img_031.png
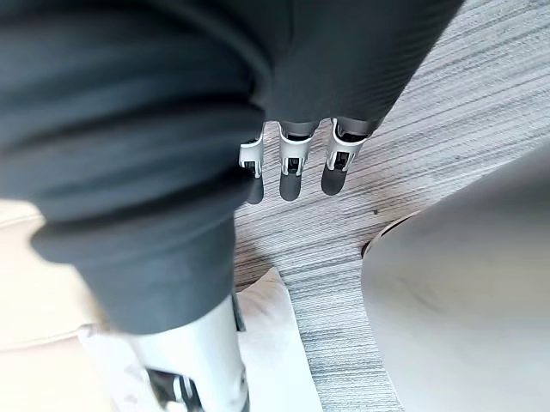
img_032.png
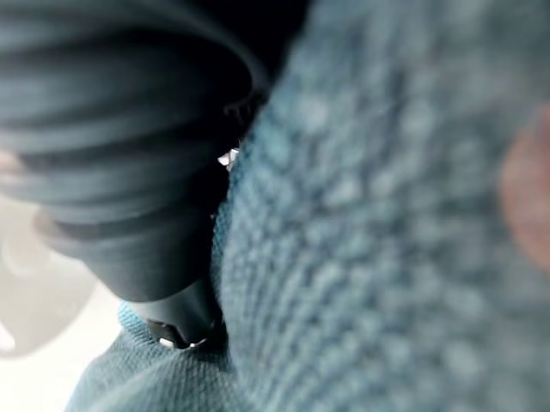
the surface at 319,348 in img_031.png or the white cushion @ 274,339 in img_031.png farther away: The surface at 319,348 in img_031.png.
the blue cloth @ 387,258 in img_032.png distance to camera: 1.5in.
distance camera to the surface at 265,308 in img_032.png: 2.0in.
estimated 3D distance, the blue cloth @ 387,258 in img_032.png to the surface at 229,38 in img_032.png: 1.6in.
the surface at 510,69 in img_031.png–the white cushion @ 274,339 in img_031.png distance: 25.8in.
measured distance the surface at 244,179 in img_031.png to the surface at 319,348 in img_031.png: 23.3in.
